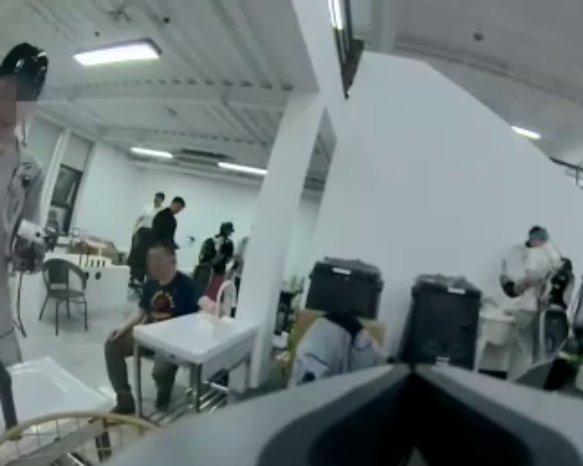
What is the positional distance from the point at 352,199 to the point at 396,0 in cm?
413.1

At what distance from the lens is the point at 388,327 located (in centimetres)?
249.2

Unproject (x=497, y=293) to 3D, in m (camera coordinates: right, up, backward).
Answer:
(2.064, -0.667, -2.200)

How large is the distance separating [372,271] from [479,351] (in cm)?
126.3

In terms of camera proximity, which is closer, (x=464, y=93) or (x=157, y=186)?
(x=464, y=93)

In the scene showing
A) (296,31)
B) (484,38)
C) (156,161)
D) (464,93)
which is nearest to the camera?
(296,31)

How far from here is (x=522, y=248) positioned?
2116 mm

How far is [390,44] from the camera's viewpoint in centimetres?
466.4

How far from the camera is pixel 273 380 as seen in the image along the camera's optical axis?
2.133 metres

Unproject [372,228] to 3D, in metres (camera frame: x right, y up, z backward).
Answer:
(0.796, 0.047, -2.636)

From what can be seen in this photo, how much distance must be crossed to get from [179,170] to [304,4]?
470.7cm

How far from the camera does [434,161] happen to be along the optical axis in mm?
2524

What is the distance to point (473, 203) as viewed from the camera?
7.738 ft

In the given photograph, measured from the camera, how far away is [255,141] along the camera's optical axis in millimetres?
4295

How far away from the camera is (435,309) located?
1.754 meters

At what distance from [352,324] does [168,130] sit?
4586 mm

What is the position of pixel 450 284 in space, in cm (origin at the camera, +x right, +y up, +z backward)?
(113.1, -39.5, -172.2)

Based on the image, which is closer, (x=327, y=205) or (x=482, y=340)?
(x=482, y=340)

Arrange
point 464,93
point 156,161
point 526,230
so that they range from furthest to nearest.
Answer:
1. point 156,161
2. point 464,93
3. point 526,230

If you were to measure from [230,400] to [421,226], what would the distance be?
225.1 centimetres

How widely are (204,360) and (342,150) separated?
2312mm

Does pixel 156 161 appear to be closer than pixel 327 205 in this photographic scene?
No

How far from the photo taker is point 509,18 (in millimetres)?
2964
